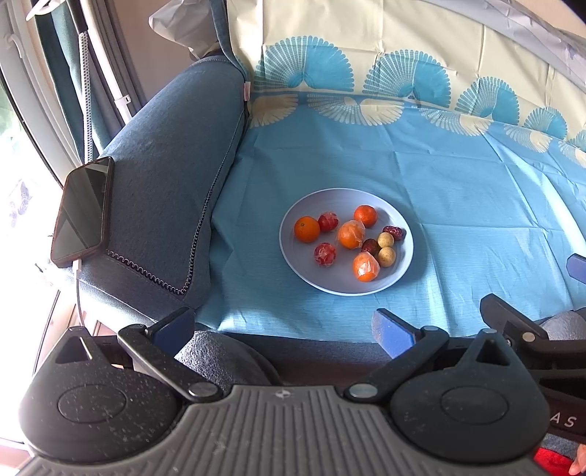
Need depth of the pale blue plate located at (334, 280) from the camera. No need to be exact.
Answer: I'd estimate 14 inches.
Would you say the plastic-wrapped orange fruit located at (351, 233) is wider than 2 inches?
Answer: no
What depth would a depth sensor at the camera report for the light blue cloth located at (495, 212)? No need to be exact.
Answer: Looks like 16 inches.
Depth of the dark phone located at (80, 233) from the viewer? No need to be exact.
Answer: That's 9 inches.
